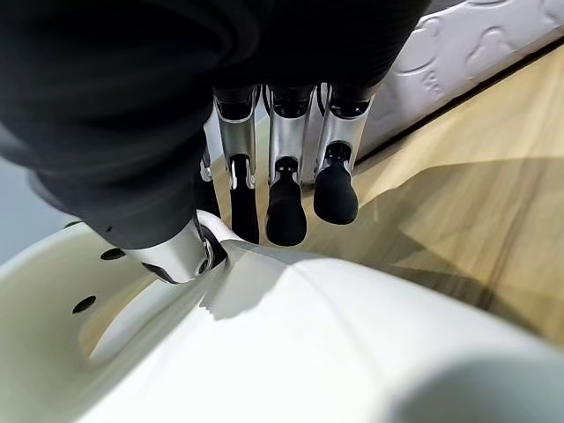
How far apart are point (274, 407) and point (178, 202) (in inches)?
2.52

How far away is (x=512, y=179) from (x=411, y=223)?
0.169ft

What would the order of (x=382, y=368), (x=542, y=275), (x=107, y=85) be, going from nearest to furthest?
1. (x=107, y=85)
2. (x=382, y=368)
3. (x=542, y=275)

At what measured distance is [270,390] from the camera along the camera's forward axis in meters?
0.08

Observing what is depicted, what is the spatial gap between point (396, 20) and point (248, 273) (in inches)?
3.29

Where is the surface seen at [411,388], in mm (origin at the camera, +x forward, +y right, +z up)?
(67, 34, -39)

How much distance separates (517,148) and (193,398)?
7.85 inches

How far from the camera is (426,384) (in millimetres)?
65

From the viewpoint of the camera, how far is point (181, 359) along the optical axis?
97mm

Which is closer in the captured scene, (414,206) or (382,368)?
(382,368)

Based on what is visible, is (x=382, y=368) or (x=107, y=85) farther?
(x=382, y=368)

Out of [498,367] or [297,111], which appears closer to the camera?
[498,367]

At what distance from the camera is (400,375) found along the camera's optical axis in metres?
0.07

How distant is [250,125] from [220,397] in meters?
0.11

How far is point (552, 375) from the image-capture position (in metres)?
0.06

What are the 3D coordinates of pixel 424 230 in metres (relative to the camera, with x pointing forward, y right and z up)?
(0.155, 0.086, -0.003)

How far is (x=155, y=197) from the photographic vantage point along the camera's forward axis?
72mm

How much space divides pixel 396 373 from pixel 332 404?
19 mm

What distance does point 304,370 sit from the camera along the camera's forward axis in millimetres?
79

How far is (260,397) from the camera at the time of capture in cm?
8.1

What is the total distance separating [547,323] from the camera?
9.3cm

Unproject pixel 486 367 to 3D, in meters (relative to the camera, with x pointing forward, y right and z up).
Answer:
(0.066, 0.052, -0.034)

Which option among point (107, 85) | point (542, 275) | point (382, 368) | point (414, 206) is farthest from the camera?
point (414, 206)
